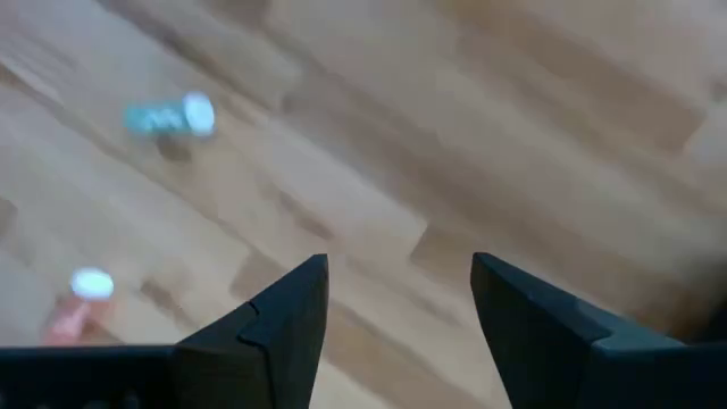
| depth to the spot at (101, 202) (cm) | 30.0 |
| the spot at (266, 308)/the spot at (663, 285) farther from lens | spot at (663, 285) |
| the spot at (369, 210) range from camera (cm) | 27.3 |
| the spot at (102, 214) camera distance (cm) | 30.0 |
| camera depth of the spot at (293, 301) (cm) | 7.4 |
